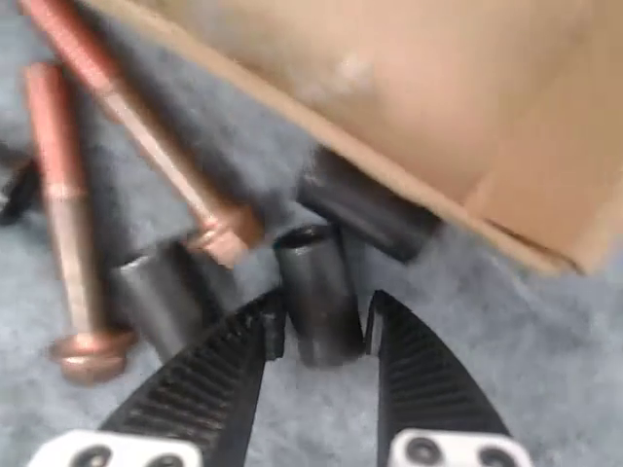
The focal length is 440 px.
Pixel (246,141) appears at a camera distance of 11 centimeters.
The black sleeve at (313,297) is at a depth of 11 centimeters.
The distance between the lens and the box wall at (389,127) is 12 centimeters.
The distance from the black sleeve at (313,297) to pixel (455,267) is 5 centimeters.
